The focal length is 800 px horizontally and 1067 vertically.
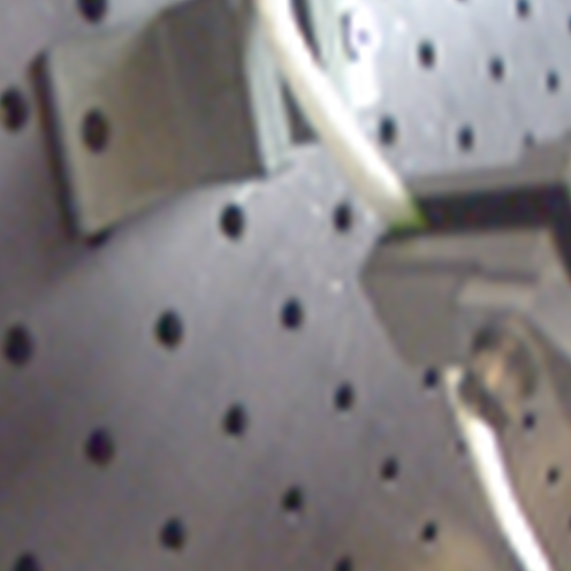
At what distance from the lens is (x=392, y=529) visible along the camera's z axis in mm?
223

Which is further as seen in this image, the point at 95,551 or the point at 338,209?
the point at 338,209

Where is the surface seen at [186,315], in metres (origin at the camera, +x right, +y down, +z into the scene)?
(-0.022, 0.005, 0.177)

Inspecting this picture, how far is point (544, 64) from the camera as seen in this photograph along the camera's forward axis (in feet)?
0.869

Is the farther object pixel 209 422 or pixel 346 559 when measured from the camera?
pixel 346 559

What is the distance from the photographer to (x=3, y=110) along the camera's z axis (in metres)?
0.169

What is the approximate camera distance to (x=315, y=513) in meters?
0.204

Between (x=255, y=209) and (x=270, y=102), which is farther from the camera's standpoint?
(x=255, y=209)

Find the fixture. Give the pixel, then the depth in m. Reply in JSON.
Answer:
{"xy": [171, 95], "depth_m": 0.168}

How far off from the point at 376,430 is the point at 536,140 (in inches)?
3.98

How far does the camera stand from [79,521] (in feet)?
0.530

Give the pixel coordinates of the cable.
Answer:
(270,3)

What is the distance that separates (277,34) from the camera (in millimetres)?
144

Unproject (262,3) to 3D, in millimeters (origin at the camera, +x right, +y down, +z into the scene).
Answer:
(-4, -39, 145)

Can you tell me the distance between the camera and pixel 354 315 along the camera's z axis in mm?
210

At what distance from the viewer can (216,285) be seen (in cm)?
18.2

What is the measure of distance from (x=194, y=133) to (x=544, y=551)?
188 mm

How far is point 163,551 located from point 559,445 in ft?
0.543

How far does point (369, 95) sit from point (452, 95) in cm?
4.1
